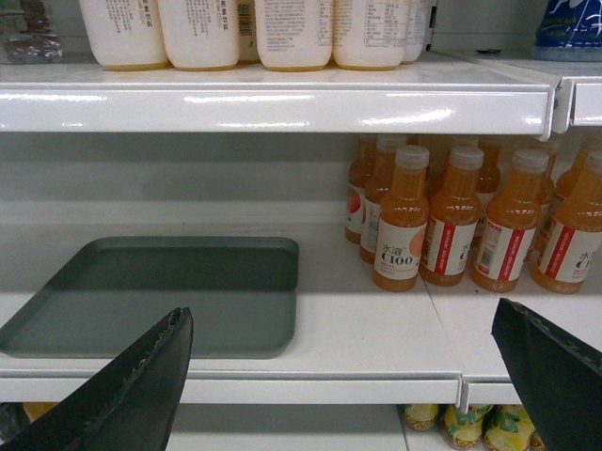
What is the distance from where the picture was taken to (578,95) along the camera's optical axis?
247 millimetres

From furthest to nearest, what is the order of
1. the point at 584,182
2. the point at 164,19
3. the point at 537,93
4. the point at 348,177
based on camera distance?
the point at 348,177 > the point at 584,182 > the point at 164,19 > the point at 537,93

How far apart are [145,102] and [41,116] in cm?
7.1

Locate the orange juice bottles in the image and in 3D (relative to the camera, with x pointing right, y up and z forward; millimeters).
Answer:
(451,220), at (187, 17, 494)

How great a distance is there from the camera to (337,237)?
0.65 m

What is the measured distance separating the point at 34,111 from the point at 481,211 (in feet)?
1.58

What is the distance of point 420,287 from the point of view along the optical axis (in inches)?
21.00

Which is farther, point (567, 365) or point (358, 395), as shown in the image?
point (358, 395)

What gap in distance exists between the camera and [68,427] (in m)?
0.06

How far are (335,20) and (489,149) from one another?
0.31 meters

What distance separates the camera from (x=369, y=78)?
0.907 feet

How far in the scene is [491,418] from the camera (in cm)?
60.3

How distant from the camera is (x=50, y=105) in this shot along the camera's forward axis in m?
0.25

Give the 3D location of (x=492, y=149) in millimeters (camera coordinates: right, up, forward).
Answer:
(251, 115, 517)

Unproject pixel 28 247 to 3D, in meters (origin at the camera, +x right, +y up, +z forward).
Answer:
(-0.467, -0.024, 0.630)

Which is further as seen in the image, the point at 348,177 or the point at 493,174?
the point at 348,177

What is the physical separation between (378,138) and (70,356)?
1.510 ft

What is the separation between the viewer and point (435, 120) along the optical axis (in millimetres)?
258
